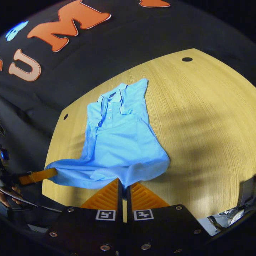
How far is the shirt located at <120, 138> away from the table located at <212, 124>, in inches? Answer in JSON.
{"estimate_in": 9.9}

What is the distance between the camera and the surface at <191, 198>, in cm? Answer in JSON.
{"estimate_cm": 15.4}

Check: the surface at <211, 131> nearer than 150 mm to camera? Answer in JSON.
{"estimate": false}

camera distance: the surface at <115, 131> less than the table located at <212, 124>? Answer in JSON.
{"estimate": false}

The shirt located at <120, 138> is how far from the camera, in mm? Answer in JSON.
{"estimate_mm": 328}

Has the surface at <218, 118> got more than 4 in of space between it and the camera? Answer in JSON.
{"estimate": true}

